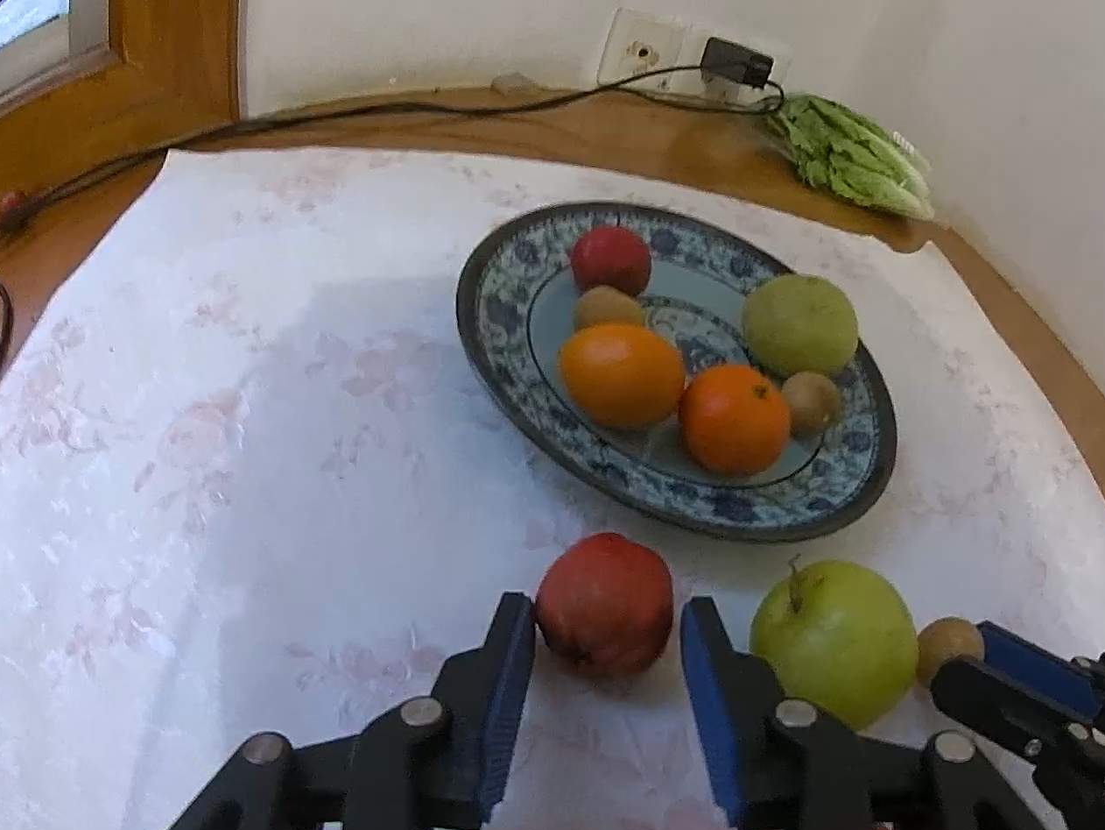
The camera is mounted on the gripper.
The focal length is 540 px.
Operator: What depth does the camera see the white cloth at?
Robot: Approximately 12.7 cm.
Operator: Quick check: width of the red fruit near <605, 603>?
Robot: 3.1 cm, roughly.
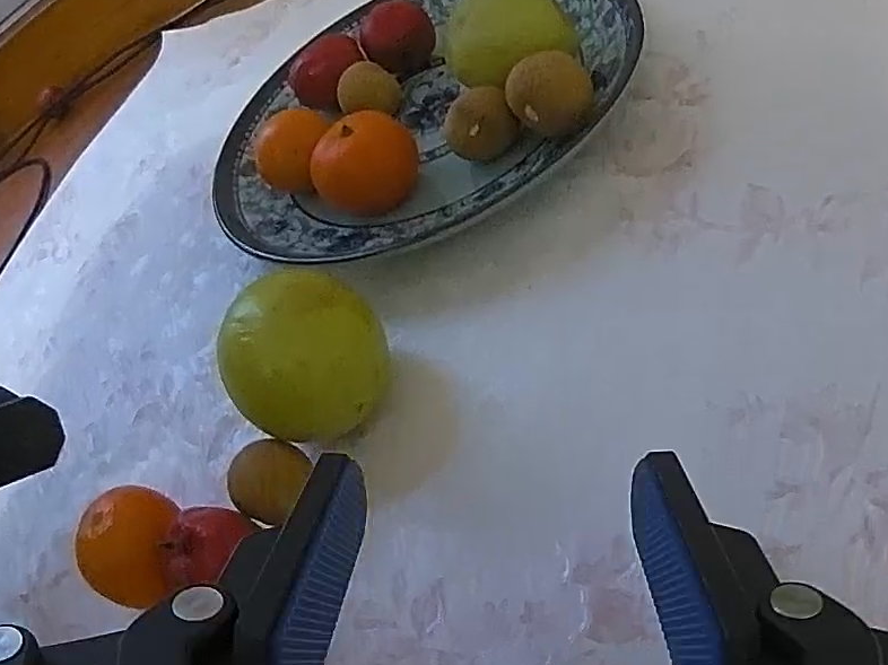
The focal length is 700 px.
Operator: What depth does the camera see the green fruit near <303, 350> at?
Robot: Approximately 16.2 cm.
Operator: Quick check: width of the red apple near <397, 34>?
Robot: 2.9 cm, roughly.
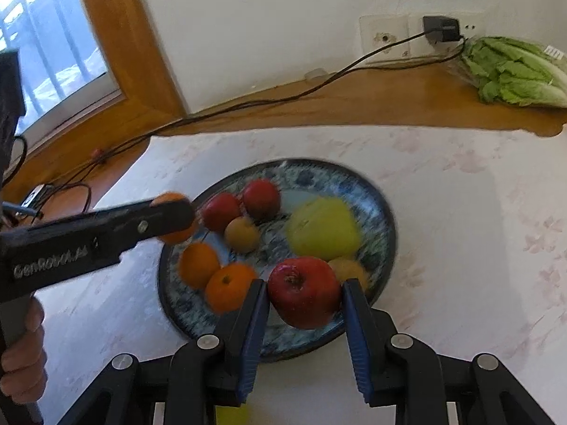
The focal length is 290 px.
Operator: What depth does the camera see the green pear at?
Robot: Approximately 16.3 cm.
